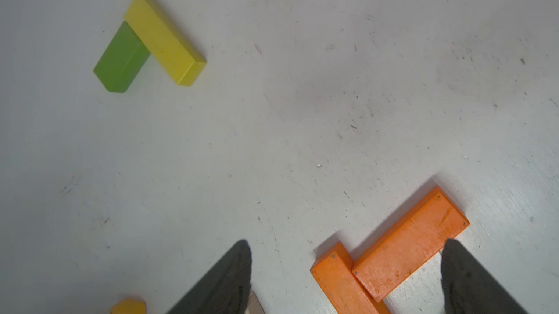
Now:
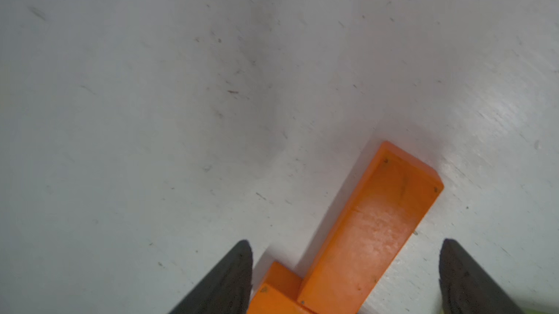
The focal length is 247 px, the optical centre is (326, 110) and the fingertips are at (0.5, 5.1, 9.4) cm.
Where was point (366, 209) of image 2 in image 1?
[417, 222]
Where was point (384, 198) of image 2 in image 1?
[431, 219]
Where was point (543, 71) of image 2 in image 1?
[542, 176]
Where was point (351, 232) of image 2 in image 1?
[404, 234]
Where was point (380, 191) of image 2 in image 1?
[430, 213]
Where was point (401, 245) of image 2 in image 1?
[434, 253]
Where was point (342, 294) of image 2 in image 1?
[384, 276]
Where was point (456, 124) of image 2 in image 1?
[484, 190]
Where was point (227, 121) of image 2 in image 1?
[343, 142]
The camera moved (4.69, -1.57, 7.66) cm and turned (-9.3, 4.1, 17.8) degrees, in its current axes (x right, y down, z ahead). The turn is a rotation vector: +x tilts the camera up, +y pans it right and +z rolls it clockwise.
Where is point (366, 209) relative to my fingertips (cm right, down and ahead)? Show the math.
In image 1: (417, 222)
Lens distortion: small
Without the rotation = (417, 222) rotated by (9.3, -4.1, -17.8) degrees = (415, 148)
Shift in y = 148 - 209 = -61 px
Pixels from centre = 148 - 110 = 38 px
Depth = (focal length * move down - pixels from centre * move ahead) / shift = (247 * (-1.57) - 38 * 7.66) / (-61) = (-387.79 - 291.08) / (-61) = -678.87 / (-61) = 11.1 cm
Right of the camera ≈ 1.8 cm
Down from the camera ≈ 4.1 cm
Offset = (right, down, depth) - fingertips = (1.8, 4.1, 11.1) - (0.5, 5.1, 9.4) = (1.3, -1.0, 1.7) cm
Between the fingers? no
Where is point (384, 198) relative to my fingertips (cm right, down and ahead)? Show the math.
In image 1: (431, 219)
Lens distortion: small, but non-square pixels can throw off triangulation
Depth by eye ≈ 10.1 cm
Right of the camera ≈ 2.4 cm
Down from the camera ≈ 3.3 cm
Offset = (right, down, depth) - fingertips = (2.4, 3.3, 10.1) - (0.5, 5.1, 9.4) = (1.9, -1.8, 0.7) cm
Between the fingers? maybe
